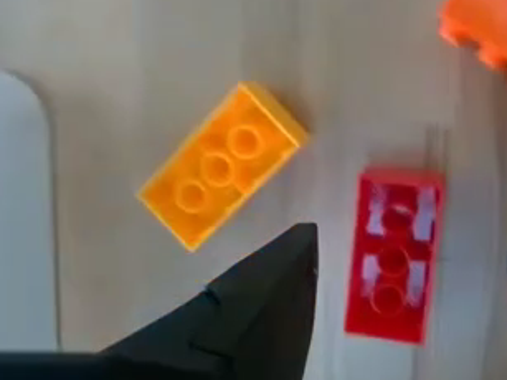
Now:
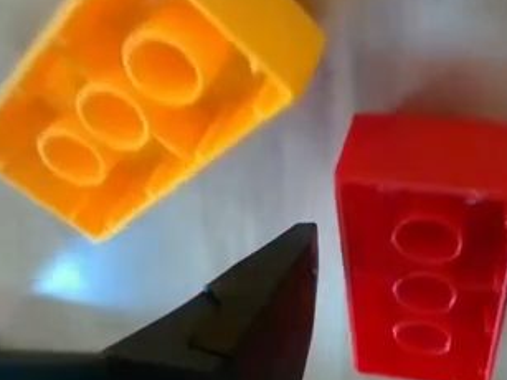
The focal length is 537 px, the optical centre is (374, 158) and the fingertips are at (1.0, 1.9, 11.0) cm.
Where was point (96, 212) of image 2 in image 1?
[194, 229]
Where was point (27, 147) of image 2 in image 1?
[171, 193]
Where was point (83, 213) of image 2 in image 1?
[188, 231]
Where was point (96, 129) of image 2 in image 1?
[208, 178]
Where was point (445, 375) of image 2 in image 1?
[398, 332]
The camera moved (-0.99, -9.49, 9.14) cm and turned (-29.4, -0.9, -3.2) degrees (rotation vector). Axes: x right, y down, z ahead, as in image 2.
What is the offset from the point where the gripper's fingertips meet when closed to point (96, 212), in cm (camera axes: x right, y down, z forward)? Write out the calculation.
Same point in image 1: (194, 229)
Lens distortion: small
Without the rotation = (194, 229) rotated by (29.4, 0.9, 3.2) degrees = (195, -68)
Parallax in y = -68 − 212 = -280 px
Pixels from centre = -68 − 158 = -226 px
Depth = (focal length × move down − pixels from centre × move ahead) ÷ parallax = (537 × (-9.49) − (-226) × 9.14) ÷ (-280) = (-5096.13 − (-2065.64)) ÷ (-280) = -3030.49 ÷ (-280) = 10.8 cm
Right of the camera = (x − centre x) × depth ÷ focal length = (96 − 374) × 10.8 ÷ 537 = -5.6 cm
Down from the camera = (y − centre y) × depth ÷ focal length = (212 − 158) × 10.8 ÷ 537 = 1.1 cm
From the fingertips = (right, down, depth) − fingertips = (-5.6, 1.1, 10.8) − (1.0, 1.9, 11.0) = (-6.6, -0.8, -0.2) cm
Between the fingers? no
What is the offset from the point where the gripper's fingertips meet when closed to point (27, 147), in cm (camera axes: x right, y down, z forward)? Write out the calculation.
Same point in image 1: (171, 193)
Lens distortion: small
Without the rotation = (171, 193) rotated by (29.4, 0.9, 3.2) degrees = (165, -113)
Parallax in y = -113 − 147 = -260 px
Pixels from centre = -113 − 158 = -271 px
Depth = (focal length × move down − pixels from centre × move ahead) ÷ parallax = (537 × (-9.49) − (-271) × 9.14) ÷ (-260) = (-5096.13 − (-2476.94)) ÷ (-260) = -2619.19 ÷ (-260) = 10.1 cm
Right of the camera = (x − centre x) × depth ÷ focal length = (27 − 374) × 10.1 ÷ 537 = -6.5 cm
Down from the camera = (y − centre y) × depth ÷ focal length = (147 − 158) × 10.1 ÷ 537 = -0.2 cm
From the fingertips = (right, down, depth) − fingertips = (-6.5, -0.2, 10.1) − (1.0, 1.9, 11.0) = (-7.5, -2.1, -0.9) cm
Between the fingers? no
